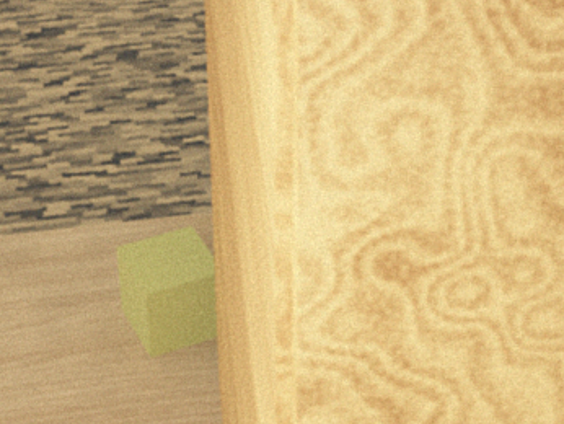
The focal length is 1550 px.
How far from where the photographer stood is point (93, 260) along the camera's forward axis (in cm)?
89.8

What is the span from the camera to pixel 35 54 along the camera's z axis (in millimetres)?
2784

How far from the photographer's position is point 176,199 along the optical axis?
243.3cm

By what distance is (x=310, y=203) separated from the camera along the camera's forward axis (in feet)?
0.923

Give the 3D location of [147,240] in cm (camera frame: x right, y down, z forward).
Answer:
(-7.3, 1.6, 84.1)

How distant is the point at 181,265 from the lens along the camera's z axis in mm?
824

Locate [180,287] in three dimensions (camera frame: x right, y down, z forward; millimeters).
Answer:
(-53, 40, 812)

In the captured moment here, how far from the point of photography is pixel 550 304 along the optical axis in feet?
0.988

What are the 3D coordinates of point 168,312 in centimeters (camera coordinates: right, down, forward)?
(-6.0, 5.3, 81.9)

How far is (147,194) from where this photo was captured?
2444 mm

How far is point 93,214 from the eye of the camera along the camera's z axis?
2.404 m

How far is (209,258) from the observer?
829 mm
